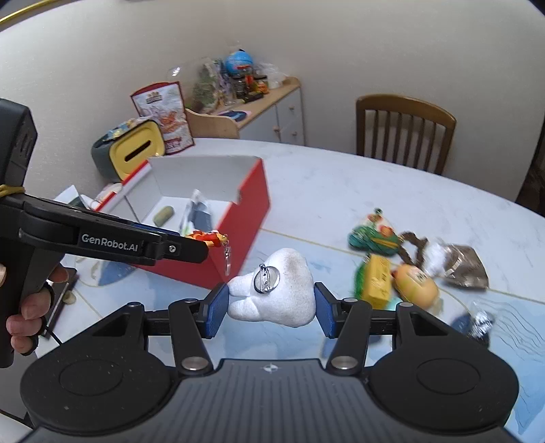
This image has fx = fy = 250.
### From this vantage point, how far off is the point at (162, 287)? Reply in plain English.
The camera is 0.389 m from the point at (162, 287).

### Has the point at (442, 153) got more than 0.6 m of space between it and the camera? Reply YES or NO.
YES

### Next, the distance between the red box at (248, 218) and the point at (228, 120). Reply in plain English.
Just about 0.462 m.

